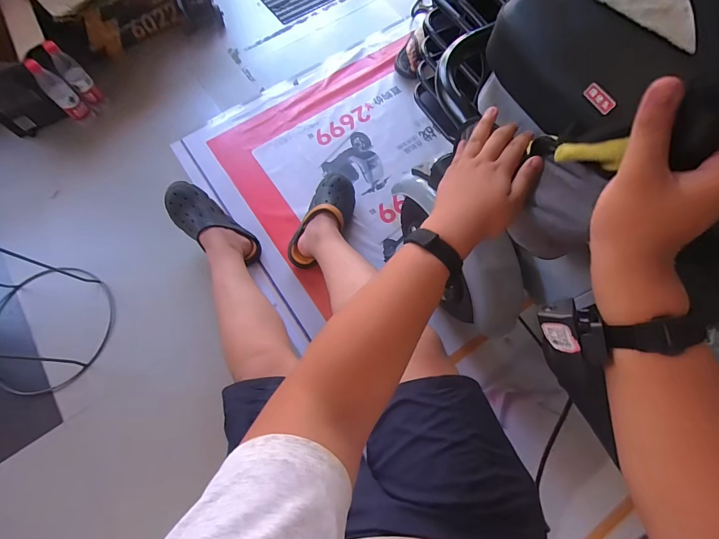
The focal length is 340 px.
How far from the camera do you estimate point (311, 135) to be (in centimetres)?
125.0

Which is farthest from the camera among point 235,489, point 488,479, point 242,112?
point 242,112

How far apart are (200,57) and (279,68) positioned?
1.263 feet

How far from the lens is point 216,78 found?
1419 mm

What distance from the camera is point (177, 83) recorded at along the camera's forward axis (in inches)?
59.61

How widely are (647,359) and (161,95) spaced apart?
1849mm

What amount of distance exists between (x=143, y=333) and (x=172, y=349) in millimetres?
150

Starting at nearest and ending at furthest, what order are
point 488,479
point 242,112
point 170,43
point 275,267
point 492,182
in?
point 492,182, point 488,479, point 275,267, point 242,112, point 170,43

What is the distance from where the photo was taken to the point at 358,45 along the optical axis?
4.739 feet

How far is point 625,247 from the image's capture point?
0.855ft

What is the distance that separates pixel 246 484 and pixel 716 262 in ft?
3.47

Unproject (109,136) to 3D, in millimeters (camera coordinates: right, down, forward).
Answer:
(-1012, -538, 1394)

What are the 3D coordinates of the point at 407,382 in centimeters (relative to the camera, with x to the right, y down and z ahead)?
(7.9, 18.6, 56.7)

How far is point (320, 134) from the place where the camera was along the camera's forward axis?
125.1 centimetres

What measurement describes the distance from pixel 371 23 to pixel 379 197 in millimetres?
898

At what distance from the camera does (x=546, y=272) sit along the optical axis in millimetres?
644

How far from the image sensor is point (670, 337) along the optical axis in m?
0.26

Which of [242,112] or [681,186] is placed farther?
[242,112]

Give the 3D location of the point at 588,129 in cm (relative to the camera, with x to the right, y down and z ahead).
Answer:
(26.8, -16.4, 40.3)

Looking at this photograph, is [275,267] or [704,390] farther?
[275,267]

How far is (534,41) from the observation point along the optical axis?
0.43 meters

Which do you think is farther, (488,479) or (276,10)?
(276,10)

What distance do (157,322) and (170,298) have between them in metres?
0.10
